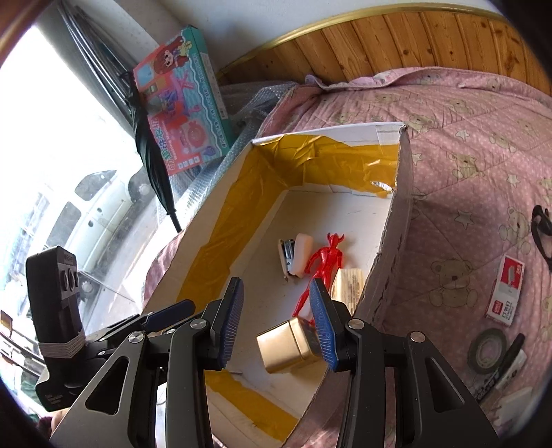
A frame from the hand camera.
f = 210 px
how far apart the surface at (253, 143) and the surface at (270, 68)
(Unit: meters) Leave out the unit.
0.496
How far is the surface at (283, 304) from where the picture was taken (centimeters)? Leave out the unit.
26.4
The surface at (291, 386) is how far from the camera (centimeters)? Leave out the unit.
19.3
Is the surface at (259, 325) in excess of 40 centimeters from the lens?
nope
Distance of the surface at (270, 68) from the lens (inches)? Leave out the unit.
22.5
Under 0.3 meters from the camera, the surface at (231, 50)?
nope
